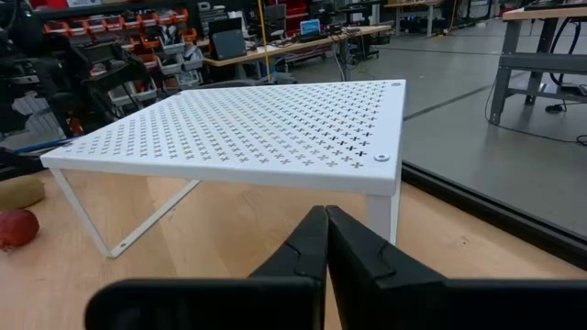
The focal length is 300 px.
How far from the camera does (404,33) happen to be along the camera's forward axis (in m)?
6.097

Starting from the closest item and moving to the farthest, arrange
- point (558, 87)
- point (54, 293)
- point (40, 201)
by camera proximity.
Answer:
point (54, 293)
point (40, 201)
point (558, 87)

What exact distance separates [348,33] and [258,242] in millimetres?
2711

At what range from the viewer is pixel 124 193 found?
47.6 cm

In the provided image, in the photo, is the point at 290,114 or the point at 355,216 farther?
the point at 355,216

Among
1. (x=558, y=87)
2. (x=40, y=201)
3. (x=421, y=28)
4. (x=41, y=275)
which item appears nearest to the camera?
(x=41, y=275)

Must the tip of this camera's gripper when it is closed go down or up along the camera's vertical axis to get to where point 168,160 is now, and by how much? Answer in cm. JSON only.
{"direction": "up", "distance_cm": 2.3}

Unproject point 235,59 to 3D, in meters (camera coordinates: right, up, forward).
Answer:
(-0.445, 0.801, 2.207)

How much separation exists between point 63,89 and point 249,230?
0.497 m

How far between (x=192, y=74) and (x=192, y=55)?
0.134 meters

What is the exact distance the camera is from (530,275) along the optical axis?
0.252m

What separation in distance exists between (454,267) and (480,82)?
12.483 feet

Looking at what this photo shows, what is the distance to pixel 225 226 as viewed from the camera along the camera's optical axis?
36.8cm

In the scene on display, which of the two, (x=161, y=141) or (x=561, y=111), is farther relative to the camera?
(x=561, y=111)

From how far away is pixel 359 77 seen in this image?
4.165m

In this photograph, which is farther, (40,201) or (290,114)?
(40,201)

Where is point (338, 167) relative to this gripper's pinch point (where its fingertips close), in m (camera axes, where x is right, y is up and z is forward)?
(0.017, 0.018, 0.077)

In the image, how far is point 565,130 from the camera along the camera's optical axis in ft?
7.099

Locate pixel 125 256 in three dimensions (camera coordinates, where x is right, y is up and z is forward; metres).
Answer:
(-0.198, -0.105, 0.343)

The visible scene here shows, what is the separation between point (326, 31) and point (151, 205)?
266.4 cm

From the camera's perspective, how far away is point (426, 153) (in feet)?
7.083

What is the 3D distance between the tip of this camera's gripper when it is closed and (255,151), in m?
0.124

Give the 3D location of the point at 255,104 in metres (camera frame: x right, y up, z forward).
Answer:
(-0.044, 0.068, 0.330)

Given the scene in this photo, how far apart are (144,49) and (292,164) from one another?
2.256 meters

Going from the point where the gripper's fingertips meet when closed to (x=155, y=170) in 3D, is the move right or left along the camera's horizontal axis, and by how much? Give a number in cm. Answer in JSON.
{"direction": "left", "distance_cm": 12.1}

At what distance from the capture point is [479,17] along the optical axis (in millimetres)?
5962

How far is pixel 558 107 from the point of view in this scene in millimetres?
2455
